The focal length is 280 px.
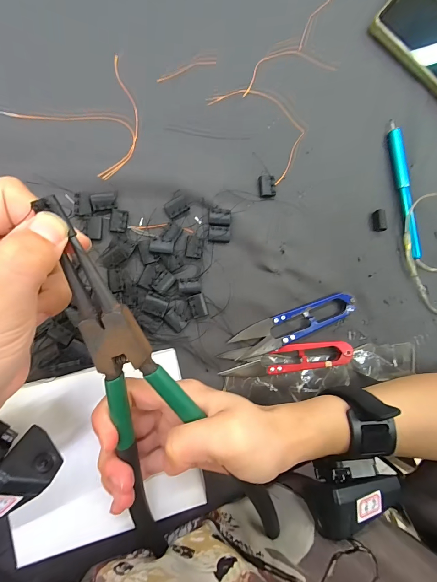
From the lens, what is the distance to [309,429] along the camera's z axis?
0.181 metres

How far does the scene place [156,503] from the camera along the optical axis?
0.681 feet

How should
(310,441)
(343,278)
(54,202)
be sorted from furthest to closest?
(343,278), (310,441), (54,202)

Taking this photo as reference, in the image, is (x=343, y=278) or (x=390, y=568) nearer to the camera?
(x=390, y=568)

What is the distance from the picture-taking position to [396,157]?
0.279 meters

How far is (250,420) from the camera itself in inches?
6.13

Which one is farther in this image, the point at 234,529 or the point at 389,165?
the point at 389,165

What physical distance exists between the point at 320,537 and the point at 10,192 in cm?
27.5

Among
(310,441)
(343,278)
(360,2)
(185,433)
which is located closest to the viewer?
(185,433)

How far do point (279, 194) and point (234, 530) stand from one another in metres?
0.281

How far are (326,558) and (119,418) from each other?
0.522 feet

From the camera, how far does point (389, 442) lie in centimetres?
19.4

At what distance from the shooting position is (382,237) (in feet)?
0.896

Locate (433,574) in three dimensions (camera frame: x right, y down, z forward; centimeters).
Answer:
(12.9, 17.0, 16.8)

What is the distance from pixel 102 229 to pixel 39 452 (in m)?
0.167

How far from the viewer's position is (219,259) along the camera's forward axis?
0.833ft

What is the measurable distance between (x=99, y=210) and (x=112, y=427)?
0.562 ft

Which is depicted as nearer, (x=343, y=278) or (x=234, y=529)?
(x=234, y=529)

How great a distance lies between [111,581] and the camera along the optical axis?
17.3cm

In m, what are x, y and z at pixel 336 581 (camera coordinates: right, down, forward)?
(0.070, 0.171, 0.165)

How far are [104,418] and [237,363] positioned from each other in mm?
120

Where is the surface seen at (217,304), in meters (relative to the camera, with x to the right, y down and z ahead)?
(-0.001, 0.012, 0.248)

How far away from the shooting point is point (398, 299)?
0.267 m
